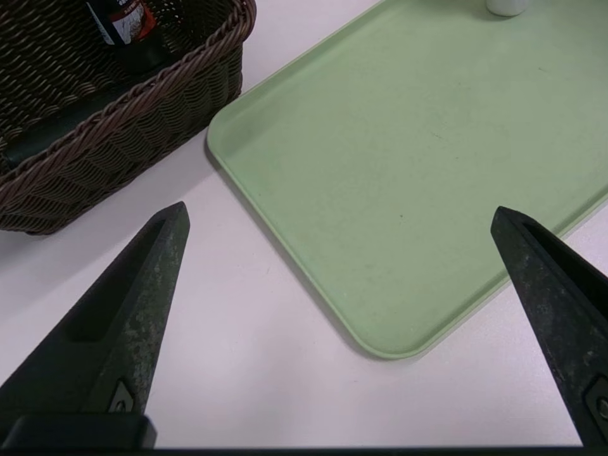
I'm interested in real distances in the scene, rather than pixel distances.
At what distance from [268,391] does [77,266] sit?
0.668 feet

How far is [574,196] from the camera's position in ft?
0.988

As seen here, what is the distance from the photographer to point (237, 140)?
37.5cm

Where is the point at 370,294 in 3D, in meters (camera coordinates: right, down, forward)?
(0.049, 0.049, 0.300)

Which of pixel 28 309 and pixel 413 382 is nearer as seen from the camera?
pixel 413 382

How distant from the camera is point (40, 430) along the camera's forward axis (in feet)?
0.190

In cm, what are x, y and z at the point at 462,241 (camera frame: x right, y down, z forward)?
(11.8, 1.0, 30.3)

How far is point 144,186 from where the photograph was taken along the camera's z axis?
377 millimetres

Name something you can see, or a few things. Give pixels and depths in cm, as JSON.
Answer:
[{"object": "long dark pouch", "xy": [62, 123], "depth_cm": 34.0}]

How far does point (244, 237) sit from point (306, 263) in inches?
2.27

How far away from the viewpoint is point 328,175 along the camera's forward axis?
34.5 cm

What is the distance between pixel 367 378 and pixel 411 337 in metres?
0.042

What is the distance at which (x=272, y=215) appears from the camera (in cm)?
34.0

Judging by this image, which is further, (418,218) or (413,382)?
(418,218)

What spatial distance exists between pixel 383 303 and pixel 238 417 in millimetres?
130

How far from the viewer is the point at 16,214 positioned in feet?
1.017

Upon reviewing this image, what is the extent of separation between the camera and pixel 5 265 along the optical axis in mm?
370

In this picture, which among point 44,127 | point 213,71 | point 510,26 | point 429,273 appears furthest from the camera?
point 510,26
